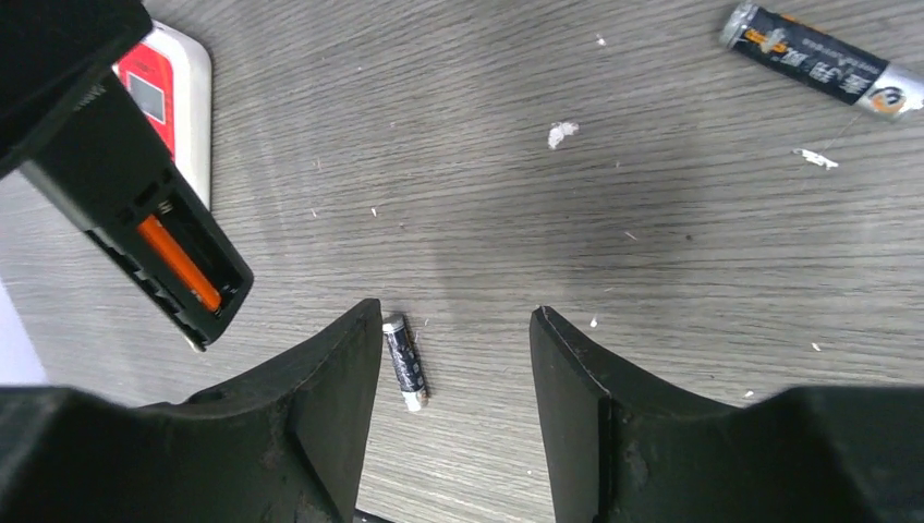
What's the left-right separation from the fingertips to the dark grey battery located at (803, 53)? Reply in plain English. With respect to the gripper tips, the lateral displacement of the dark grey battery located at (803, 53) is 3.0 in right.
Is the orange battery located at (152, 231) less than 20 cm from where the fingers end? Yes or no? Yes.
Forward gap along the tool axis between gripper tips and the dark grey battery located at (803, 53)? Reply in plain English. Along the gripper's pointing direction, the dark grey battery located at (803, 53) lies ahead of the fingertips by 0.7 in.
